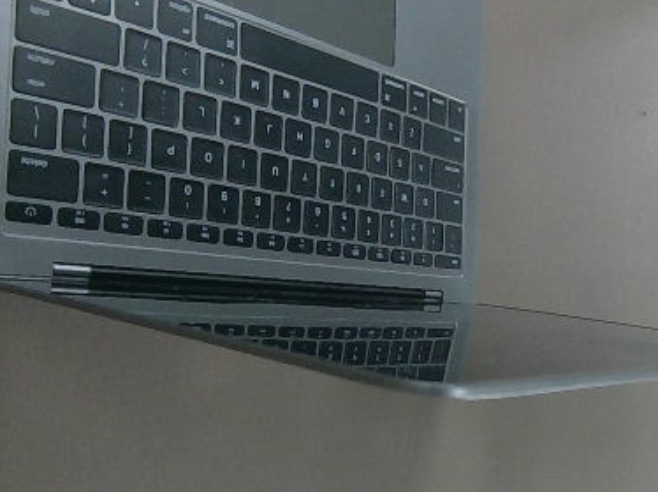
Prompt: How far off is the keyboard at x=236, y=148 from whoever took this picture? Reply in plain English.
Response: Around 37.1 centimetres.

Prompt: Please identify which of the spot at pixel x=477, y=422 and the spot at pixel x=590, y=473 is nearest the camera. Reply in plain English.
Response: The spot at pixel x=477, y=422 is closest.

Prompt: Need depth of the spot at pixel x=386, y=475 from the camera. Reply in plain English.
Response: Its depth is about 44.8 centimetres.

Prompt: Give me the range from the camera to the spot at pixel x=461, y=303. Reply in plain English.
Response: It's about 48.9 centimetres away.

